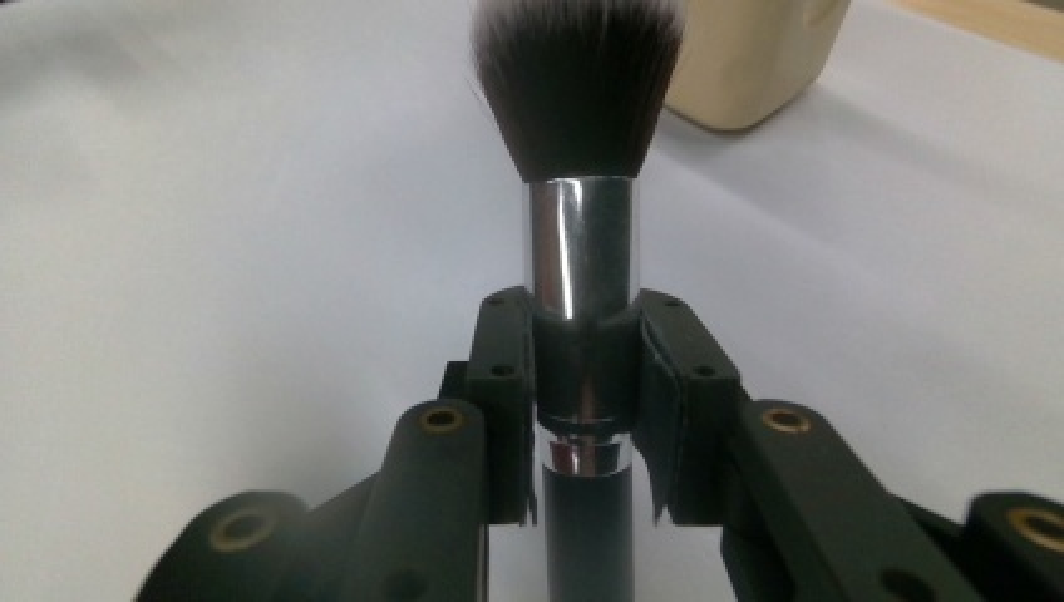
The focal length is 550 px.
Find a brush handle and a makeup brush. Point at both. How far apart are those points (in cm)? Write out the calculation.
Brush handle: pixel (585, 500), depth ≈ 9.3 cm
Makeup brush: pixel (573, 56), depth ≈ 8.1 cm
Difference across the image ≈ 7.0 cm
Depth difference = 9.3 - 8.1 = 1.2 cm
Total distance = sqrt(difference across the image^2 + depth difference^2) = sqrt(7.0^2 + 1.2^2) = 7.1 cm
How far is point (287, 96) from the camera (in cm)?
30.9
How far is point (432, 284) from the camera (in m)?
0.220
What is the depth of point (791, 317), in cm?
19.9
